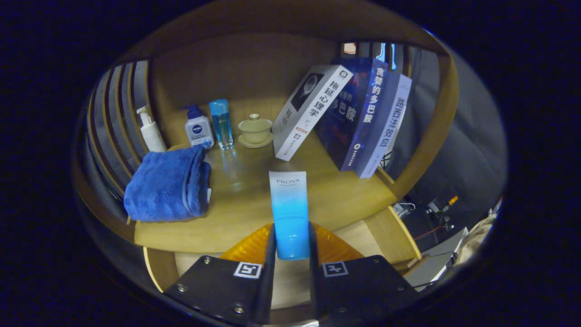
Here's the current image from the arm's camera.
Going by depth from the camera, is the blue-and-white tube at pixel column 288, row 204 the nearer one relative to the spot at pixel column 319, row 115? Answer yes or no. yes
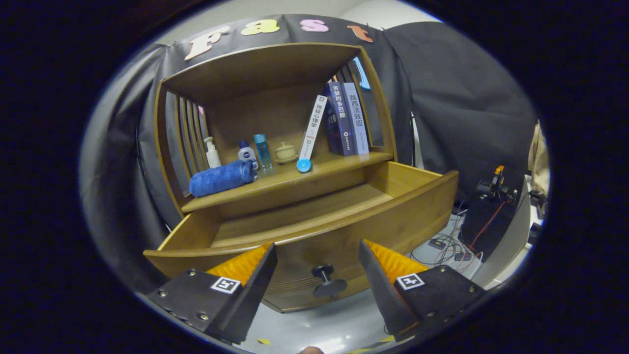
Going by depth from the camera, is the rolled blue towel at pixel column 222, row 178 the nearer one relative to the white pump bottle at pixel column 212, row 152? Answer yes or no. yes
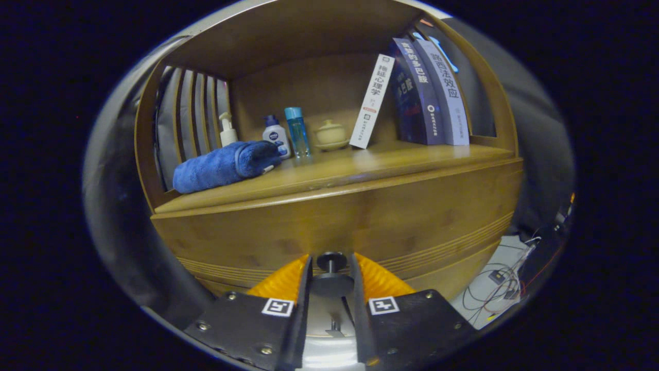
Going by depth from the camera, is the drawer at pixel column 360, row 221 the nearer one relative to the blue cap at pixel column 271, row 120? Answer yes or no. yes
